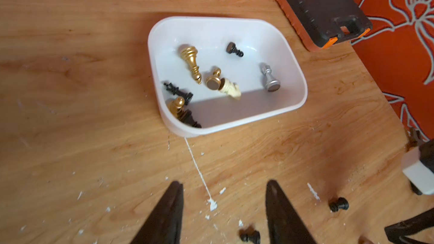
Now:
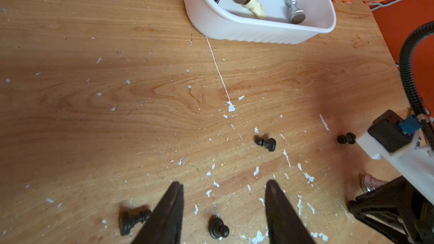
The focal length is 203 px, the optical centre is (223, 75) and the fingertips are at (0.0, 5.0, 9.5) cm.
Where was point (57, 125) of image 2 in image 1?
out of view
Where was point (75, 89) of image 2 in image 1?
[58, 233]
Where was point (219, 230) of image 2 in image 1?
out of view
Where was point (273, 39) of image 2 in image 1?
[249, 120]
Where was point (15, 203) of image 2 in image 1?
out of view
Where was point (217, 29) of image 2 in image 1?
[189, 132]
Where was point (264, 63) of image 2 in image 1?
[244, 143]
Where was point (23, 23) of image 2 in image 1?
[10, 178]
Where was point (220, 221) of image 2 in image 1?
out of view
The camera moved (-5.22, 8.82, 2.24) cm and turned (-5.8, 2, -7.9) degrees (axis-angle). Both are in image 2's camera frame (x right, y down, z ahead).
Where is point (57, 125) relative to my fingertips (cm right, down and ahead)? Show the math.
In image 1: out of view, so can't triangulate
Depth by eye ≈ 16.6 cm
Right of the camera ≈ -13.6 cm
Down from the camera ≈ 3.8 cm
From the fingertips = (right, down, depth) - fingertips = (-13.6, 3.8, 16.6) - (0.0, 5.0, 9.5) = (-13.6, -1.2, 7.1) cm
Between the fingers? no
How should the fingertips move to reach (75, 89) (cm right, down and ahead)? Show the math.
In image 1: (58, 233)
Lens distortion: small, but non-square pixels can throw off triangulation
Depth by eye ≈ 18.0 cm
Right of the camera = (x - centre x) · depth / focal length = (75 - 223) · 18.0 / 203 = -13.1 cm
Down from the camera = (y - centre y) · depth / focal length = (89 - 75) · 18.0 / 203 = 1.2 cm
From the fingertips = (right, down, depth) - fingertips = (-13.1, 1.2, 18.0) - (0.0, 5.0, 9.5) = (-13.1, -3.8, 8.5) cm
Between the fingers? no
